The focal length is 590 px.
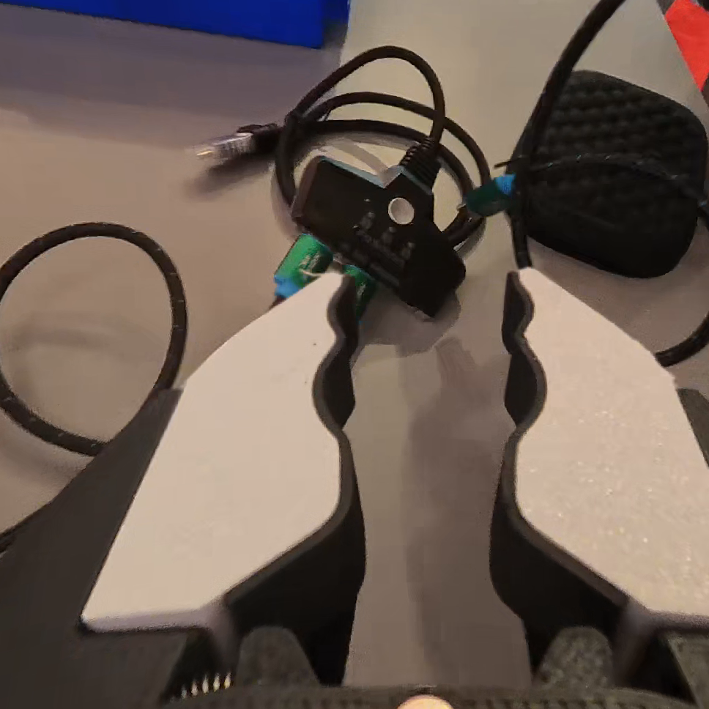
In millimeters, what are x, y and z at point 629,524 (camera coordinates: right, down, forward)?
(34, 20, 68)

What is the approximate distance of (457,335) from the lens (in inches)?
12.31

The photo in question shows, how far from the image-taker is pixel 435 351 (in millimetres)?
307

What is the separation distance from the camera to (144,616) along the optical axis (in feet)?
0.219

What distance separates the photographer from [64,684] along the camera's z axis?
62 millimetres

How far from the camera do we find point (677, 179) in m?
0.341

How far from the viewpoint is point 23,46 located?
41.1 centimetres

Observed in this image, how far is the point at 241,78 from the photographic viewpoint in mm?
412

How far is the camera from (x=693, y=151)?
0.373 m

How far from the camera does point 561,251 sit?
345mm
